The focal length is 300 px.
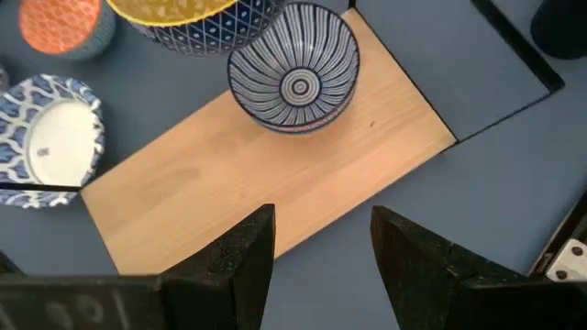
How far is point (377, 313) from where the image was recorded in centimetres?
34.5

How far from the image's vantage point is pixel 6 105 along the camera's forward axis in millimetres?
413

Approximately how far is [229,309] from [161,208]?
33.2cm

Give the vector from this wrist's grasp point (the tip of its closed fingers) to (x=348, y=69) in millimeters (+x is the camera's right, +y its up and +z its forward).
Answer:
(37, 107, 162)

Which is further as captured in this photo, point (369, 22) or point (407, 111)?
point (369, 22)

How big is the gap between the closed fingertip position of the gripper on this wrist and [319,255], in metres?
0.269

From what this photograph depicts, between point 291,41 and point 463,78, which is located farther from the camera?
point 463,78

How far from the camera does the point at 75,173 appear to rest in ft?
1.381

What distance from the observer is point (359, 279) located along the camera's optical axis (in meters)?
0.353

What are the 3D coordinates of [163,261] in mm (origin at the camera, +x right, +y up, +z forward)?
(-155, -111, 345)

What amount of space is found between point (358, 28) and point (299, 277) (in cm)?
30.6

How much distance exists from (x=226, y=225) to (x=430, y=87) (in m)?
0.302

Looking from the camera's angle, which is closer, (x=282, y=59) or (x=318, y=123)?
(x=318, y=123)

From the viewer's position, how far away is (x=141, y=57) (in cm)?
43.1

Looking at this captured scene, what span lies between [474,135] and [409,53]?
13.1 centimetres

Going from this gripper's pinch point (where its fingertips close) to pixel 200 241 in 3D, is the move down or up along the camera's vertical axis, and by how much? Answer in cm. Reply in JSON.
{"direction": "down", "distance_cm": 6.8}

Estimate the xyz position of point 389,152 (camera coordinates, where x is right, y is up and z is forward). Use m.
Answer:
(0.101, 0.015, 0.325)

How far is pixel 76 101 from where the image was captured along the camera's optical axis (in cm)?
42.5

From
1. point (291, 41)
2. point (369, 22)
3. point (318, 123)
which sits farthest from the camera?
point (369, 22)

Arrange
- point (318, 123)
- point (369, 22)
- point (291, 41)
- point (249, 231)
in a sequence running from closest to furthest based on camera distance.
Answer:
point (249, 231) < point (318, 123) < point (291, 41) < point (369, 22)

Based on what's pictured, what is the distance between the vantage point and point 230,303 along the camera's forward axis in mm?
59

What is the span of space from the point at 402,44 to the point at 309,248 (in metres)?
0.288

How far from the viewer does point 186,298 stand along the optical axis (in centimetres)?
4.2

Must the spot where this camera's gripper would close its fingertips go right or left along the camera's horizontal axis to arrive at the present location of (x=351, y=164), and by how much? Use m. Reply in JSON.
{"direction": "right", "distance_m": 0.050}

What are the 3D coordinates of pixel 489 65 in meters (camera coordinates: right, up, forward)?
(0.240, 0.126, 0.369)

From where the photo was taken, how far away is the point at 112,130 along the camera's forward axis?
0.421 metres

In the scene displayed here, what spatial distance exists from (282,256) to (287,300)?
0.171 ft
